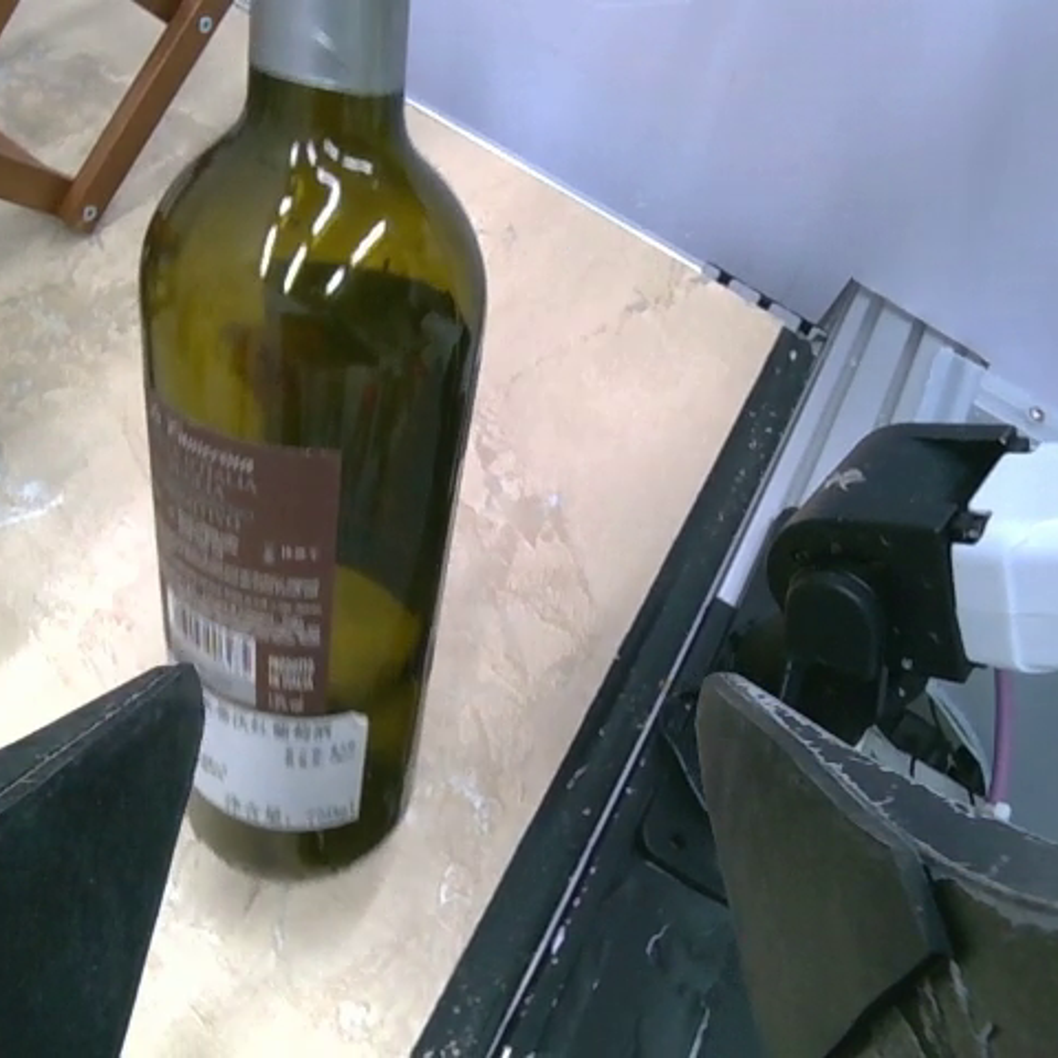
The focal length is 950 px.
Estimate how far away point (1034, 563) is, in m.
0.28
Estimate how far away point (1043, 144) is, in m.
0.49
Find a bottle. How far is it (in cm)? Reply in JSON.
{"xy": [309, 263], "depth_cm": 17.7}
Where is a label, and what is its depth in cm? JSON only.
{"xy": [245, 497], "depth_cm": 19.9}
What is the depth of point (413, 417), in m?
0.20
